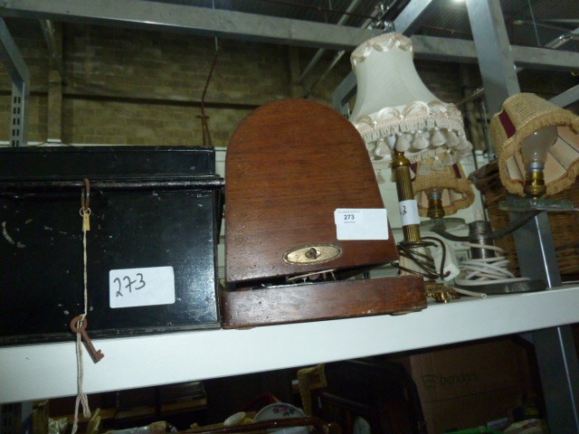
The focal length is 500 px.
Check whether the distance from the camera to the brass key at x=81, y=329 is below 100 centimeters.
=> Yes
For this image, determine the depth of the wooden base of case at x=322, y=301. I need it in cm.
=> 59.4 centimeters
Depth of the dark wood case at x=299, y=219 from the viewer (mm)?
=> 629 millimeters
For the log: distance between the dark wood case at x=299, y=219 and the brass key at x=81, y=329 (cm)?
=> 28.1 centimeters
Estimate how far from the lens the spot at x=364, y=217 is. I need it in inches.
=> 25.2 inches
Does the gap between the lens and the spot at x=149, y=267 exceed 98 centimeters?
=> No
